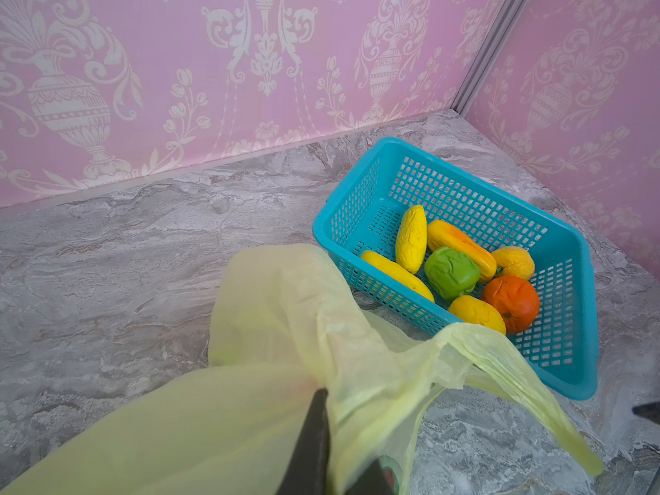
camera-nearest of the point at (424, 186) and the point at (140, 76) = point at (140, 76)
Euclidean distance the point at (308, 97) to the point at (146, 194) (mm) = 342
less depth (the point at (308, 97) vs the point at (240, 83)) = point at (240, 83)
range to the point at (527, 158) (mm) = 726
the point at (140, 76) / the point at (424, 186) distance (mm) = 465
the point at (519, 62) / the point at (240, 83) distance (mm) = 677
